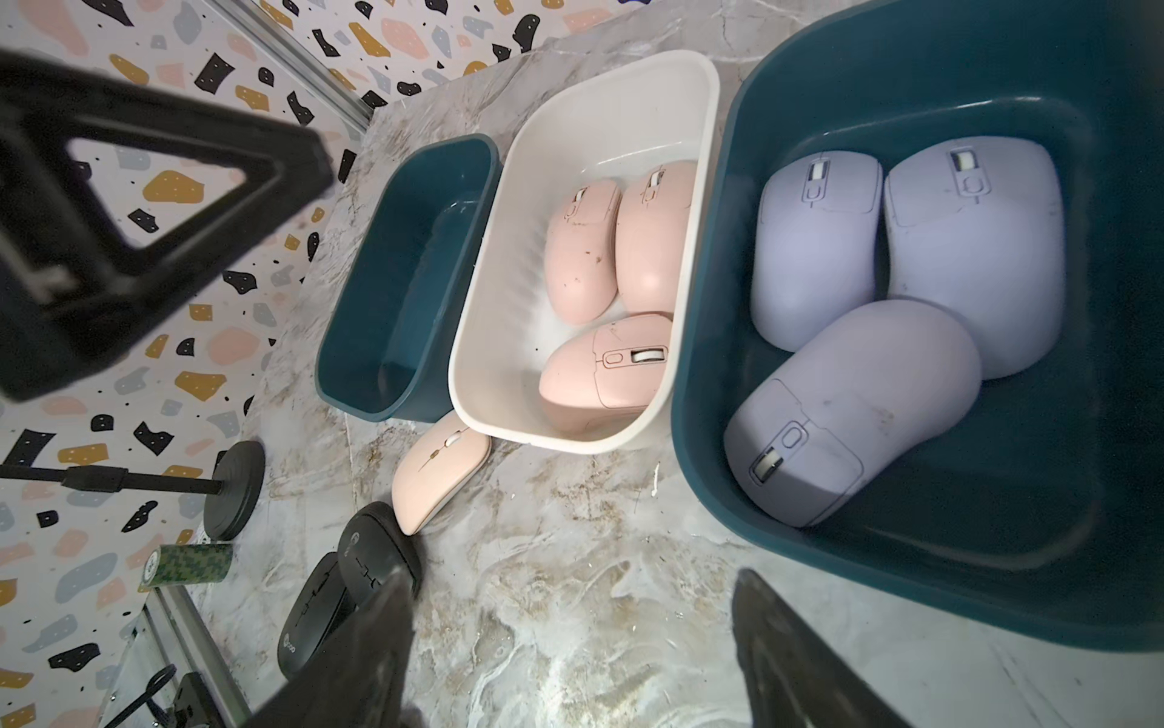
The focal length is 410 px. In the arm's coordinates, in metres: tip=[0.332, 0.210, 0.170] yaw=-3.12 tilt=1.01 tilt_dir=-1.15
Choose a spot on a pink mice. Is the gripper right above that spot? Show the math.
Pink mice: pixel (579, 236)
Going straight down, the gripper lands at: (728, 579)
Offset right in the image ≈ -0.062 m
Offset up in the image ≈ 0.203 m
Image right, in the arm's axes = (cos(yaw), sin(yaw)) = (cos(-3.12), sin(-3.12)) = (-1.000, -0.022)
Image up, in the arm's axes = (-sin(yaw), cos(yaw)) = (0.022, -1.000)
Move = offset right × image right + offset up × image up = -0.062 × (-1.000, -0.022) + 0.203 × (0.022, -1.000) = (0.066, -0.202) m
Goal = tip + move = (0.332, 0.210) + (0.066, -0.202) = (0.398, 0.008) m
Distance to move = √(0.066² + (-0.202)²) = 0.213 m
Lined up (within 0.02 m)? 0.213 ≥ 0.02, so no
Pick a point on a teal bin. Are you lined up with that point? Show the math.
Teal bin: pixel (1008, 526)
Going straight down, the gripper lands at: (728, 579)
Offset right in the image ≈ 0.113 m
Offset up in the image ≈ 0.021 m
Image right, in the arm's axes = (cos(yaw), sin(yaw)) = (cos(-3.12), sin(-3.12)) = (-1.000, -0.022)
Image up, in the arm's axes = (-sin(yaw), cos(yaw)) = (0.022, -1.000)
Move = offset right × image right + offset up × image up = 0.113 × (-1.000, -0.022) + 0.021 × (0.022, -1.000) = (-0.113, -0.023) m
Goal = tip + move = (0.332, 0.210) + (-0.113, -0.023) = (0.219, 0.187) m
Distance to move = √((-0.113)² + (-0.023)²) = 0.115 m
Lined up (within 0.02 m)? 0.115 ≥ 0.02, so no
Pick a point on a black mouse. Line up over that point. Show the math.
Black mouse: pixel (373, 547)
Going straight down, the gripper lands at: (728, 579)
Offset right in the image ≈ -0.268 m
Offset up in the image ≈ 0.016 m
Image right, in the arm's axes = (cos(yaw), sin(yaw)) = (cos(-3.12), sin(-3.12)) = (-1.000, -0.022)
Image up, in the arm's axes = (-sin(yaw), cos(yaw)) = (0.022, -1.000)
Move = offset right × image right + offset up × image up = -0.268 × (-1.000, -0.022) + 0.016 × (0.022, -1.000) = (0.268, -0.010) m
Goal = tip + move = (0.332, 0.210) + (0.268, -0.010) = (0.600, 0.200) m
Distance to move = √(0.268² + (-0.010)²) = 0.268 m
Lined up already (within 0.02 m)? 0.268 ≥ 0.02, so no
